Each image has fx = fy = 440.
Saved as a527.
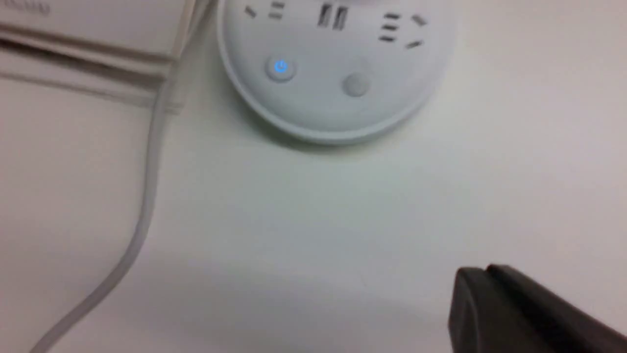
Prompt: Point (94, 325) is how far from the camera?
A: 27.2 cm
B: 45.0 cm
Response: A

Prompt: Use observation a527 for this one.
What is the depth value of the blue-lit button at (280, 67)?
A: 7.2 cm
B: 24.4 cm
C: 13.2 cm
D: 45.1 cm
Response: B

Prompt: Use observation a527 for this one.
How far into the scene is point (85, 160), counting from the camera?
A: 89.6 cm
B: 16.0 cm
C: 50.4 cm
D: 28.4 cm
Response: D

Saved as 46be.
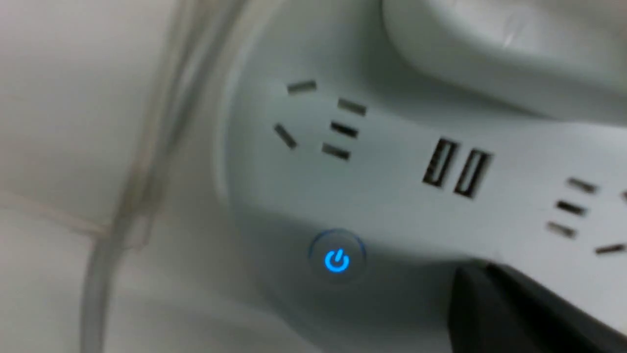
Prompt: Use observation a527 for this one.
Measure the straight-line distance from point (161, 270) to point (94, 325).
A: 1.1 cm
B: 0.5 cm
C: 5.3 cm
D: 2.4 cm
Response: C

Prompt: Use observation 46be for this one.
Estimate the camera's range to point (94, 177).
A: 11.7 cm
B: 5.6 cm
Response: A

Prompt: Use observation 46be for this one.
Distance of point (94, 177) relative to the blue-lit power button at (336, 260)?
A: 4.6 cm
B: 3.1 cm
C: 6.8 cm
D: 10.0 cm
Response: C

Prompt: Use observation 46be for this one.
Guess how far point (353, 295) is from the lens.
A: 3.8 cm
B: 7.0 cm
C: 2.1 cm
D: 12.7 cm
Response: D

